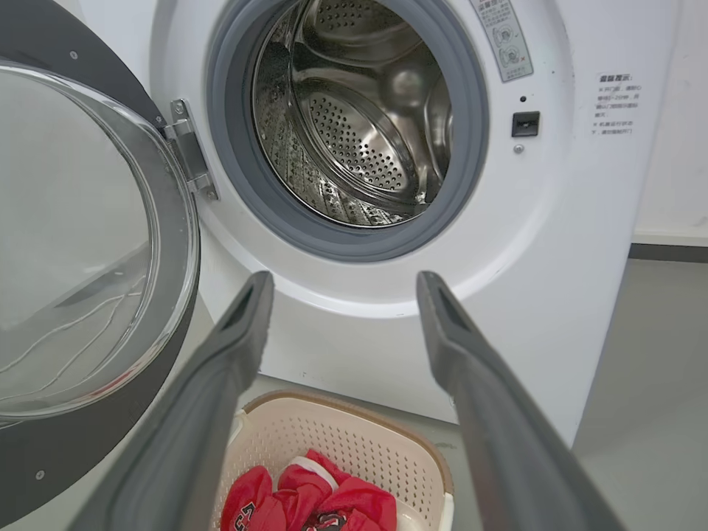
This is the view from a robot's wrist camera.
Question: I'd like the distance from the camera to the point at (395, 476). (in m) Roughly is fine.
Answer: about 0.51 metres

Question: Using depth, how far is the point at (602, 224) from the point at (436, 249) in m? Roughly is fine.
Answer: about 0.17 metres

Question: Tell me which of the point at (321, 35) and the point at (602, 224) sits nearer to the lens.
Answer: the point at (602, 224)

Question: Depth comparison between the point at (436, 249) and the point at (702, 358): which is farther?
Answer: the point at (702, 358)

